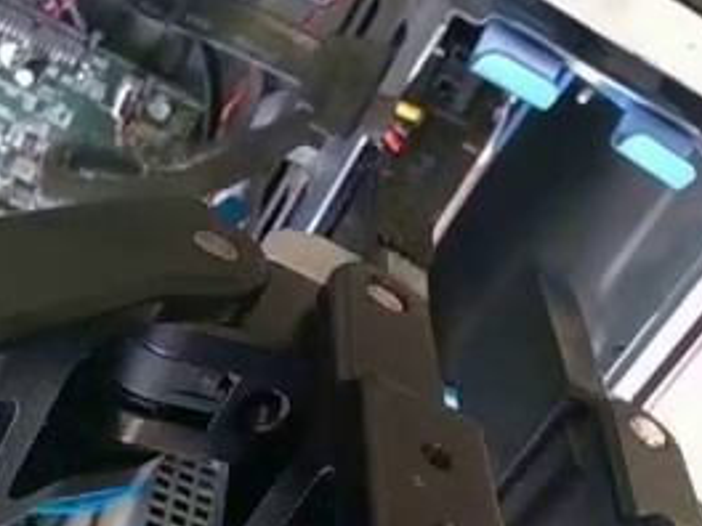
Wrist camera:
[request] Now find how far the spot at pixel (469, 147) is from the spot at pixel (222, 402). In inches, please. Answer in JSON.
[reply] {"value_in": 4.3}
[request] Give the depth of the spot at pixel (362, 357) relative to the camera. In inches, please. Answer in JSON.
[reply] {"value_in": 4.1}
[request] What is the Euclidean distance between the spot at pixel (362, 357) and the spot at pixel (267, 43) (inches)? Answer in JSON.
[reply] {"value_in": 2.5}
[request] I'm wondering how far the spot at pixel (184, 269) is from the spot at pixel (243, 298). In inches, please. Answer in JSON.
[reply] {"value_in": 0.3}
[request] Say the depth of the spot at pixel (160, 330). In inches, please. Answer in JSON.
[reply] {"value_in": 4.0}
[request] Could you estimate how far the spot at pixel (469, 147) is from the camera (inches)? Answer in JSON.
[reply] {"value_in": 8.0}
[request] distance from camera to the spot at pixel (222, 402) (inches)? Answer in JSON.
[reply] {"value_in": 4.2}
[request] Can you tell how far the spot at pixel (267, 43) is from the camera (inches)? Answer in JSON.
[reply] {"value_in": 5.9}
